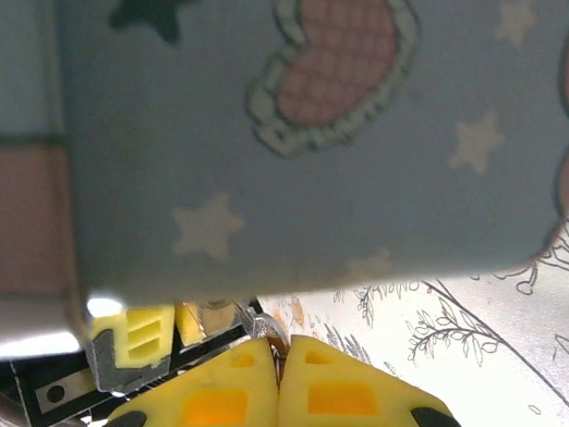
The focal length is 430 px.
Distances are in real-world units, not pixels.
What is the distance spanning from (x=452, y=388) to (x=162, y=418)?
8.5 cm

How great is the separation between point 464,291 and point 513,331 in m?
0.015

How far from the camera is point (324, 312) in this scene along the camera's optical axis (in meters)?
0.203

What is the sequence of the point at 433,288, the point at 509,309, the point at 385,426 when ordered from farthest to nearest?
the point at 433,288 → the point at 509,309 → the point at 385,426

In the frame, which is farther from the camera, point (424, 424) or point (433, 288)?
point (433, 288)

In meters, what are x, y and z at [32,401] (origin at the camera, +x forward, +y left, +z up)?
(0.156, 0.093, -0.070)

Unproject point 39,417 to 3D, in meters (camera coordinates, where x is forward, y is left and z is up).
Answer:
(0.155, 0.090, -0.075)

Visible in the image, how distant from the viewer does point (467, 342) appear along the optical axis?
10.8 cm

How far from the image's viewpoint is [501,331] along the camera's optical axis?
9.6 cm

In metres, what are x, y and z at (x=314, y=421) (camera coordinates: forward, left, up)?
(0.062, -0.004, -0.030)

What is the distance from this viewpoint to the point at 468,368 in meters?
0.109

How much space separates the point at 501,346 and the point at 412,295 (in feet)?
0.109

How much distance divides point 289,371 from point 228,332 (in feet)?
0.354

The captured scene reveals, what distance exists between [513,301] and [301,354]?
47 millimetres

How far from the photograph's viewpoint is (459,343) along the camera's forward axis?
111mm

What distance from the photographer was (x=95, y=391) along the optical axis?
0.542 ft

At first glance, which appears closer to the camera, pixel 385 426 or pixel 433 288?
pixel 385 426

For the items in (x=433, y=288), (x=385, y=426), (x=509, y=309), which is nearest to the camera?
(x=385, y=426)

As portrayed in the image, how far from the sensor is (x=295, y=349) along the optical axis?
0.084 meters

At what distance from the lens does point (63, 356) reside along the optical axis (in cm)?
16.3

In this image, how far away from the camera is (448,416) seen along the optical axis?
0.206ft

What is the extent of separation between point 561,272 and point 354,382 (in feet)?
0.141
